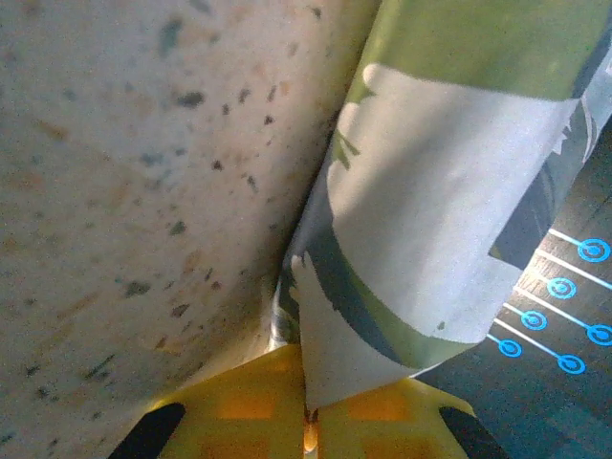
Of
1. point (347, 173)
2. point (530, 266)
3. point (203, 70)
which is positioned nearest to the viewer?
point (203, 70)

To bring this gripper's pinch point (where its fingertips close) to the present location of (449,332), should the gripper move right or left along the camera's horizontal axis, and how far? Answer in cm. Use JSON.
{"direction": "right", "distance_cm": 2.4}

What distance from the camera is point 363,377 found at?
6.5 centimetres

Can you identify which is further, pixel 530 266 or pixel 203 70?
pixel 530 266

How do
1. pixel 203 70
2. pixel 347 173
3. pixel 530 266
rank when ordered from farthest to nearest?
pixel 530 266
pixel 347 173
pixel 203 70

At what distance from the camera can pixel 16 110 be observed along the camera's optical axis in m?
0.026

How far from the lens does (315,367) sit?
0.229 ft

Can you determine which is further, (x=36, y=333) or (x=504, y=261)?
(x=504, y=261)

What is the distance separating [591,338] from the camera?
0.888 feet

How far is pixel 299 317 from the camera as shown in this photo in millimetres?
71

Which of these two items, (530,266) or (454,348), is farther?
(530,266)

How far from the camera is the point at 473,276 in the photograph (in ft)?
0.205

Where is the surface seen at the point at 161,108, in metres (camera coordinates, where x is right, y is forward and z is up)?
(-0.014, 0.036, 0.012)

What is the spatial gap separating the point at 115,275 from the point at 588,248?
298mm

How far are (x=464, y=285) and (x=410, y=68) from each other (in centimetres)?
3.5

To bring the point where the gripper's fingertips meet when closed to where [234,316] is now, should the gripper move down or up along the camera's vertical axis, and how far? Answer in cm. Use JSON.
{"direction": "up", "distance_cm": 1.7}

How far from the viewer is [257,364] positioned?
0.257 feet

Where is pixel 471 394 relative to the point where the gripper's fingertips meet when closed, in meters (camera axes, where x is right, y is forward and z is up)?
(0.159, 0.263, -0.125)

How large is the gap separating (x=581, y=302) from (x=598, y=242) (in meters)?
0.049

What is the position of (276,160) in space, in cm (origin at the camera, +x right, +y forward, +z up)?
(-0.4, 5.5, 1.0)

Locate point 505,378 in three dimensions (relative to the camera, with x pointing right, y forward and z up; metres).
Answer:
(0.177, 0.327, -0.132)

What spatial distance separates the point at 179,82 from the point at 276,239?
38mm

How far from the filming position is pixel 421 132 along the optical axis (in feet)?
0.168

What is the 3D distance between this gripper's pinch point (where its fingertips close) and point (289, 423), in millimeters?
35

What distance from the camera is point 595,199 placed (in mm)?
237

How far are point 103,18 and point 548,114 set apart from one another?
53 millimetres
